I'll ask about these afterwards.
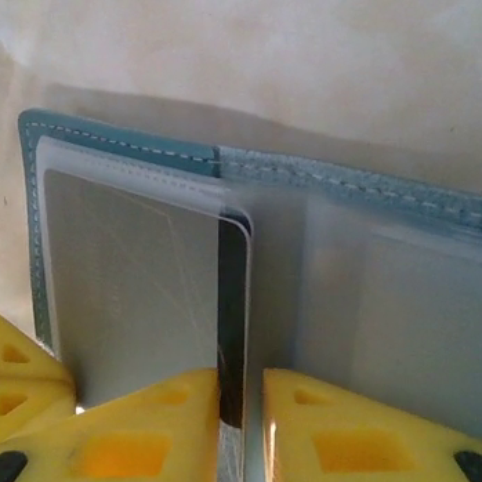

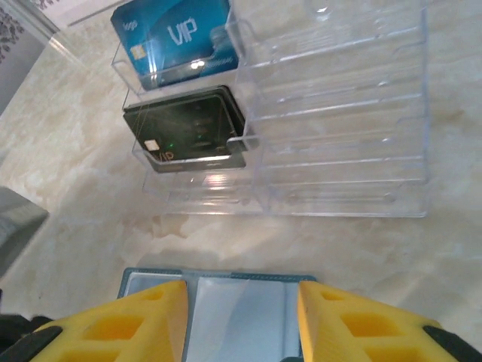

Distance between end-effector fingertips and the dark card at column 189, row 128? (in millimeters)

138mm

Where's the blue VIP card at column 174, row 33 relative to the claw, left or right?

left

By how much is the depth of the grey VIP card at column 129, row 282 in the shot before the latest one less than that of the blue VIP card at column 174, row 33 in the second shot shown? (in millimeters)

85mm

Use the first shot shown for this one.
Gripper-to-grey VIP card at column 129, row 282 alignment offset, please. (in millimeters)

left 23mm; up 8mm

